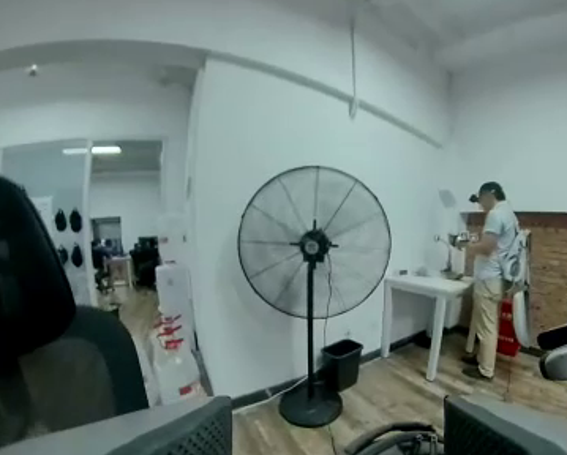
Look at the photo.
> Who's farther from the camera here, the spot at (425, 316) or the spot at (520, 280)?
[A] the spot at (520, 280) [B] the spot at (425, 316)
[B] the spot at (425, 316)
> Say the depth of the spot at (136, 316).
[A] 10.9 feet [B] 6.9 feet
[A] 10.9 feet
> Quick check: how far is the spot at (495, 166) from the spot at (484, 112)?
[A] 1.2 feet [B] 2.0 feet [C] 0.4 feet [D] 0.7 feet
[B] 2.0 feet
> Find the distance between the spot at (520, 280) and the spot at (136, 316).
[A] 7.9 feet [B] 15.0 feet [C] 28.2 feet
[B] 15.0 feet
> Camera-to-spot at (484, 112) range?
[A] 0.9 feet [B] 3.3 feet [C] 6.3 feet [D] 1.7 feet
[C] 6.3 feet
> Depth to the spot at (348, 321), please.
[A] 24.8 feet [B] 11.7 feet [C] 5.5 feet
[C] 5.5 feet
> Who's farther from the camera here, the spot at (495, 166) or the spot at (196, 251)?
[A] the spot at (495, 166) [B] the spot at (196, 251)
[A] the spot at (495, 166)
